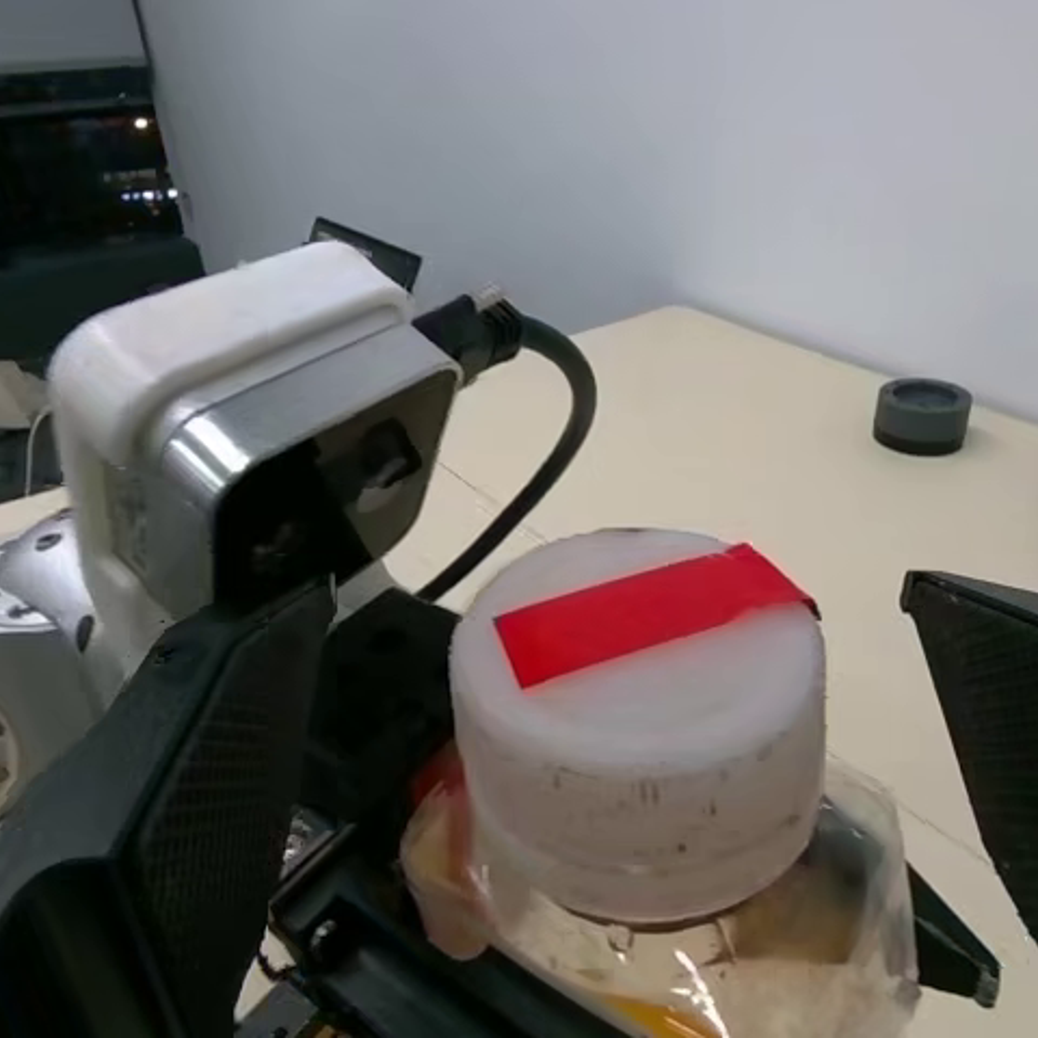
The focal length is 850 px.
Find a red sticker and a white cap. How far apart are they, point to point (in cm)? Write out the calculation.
Red sticker: pixel (643, 606), depth ≈ 9.2 cm
White cap: pixel (634, 701), depth ≈ 8.1 cm
Gap in the image plane ≈ 0.8 cm
Depth gap = 9.2 - 8.1 = 1.1 cm
Total distance = √(gap in the image plane² + depth gap²) = √(0.8² + 1.1²) = 1.4 cm
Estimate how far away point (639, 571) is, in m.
0.10
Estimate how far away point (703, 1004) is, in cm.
9.6
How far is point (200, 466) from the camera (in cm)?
9.7
